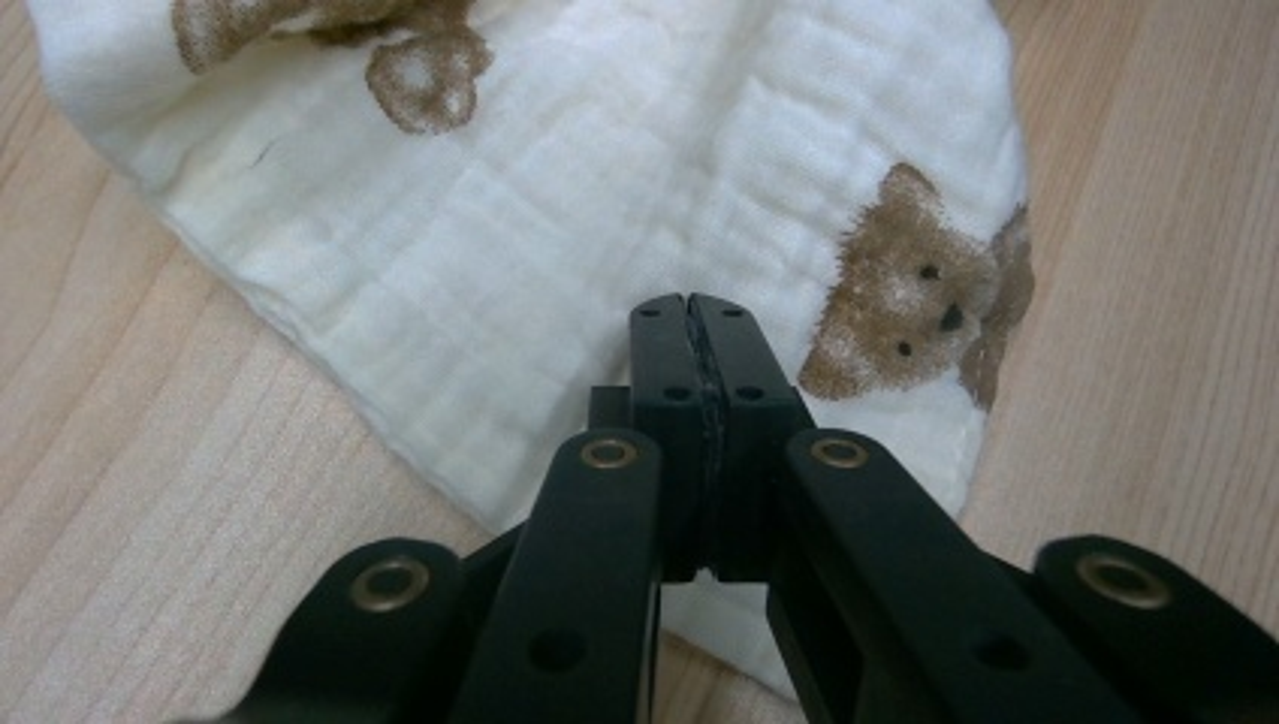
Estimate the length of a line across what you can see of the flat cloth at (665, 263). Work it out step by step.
Actual size ≈ 14.8 cm
Edge pixels: (209, 263), (1030, 263)
Apparent size = 1030 - 209 = 821 px
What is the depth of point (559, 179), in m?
0.105
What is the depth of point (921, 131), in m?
0.105
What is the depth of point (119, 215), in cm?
11.4
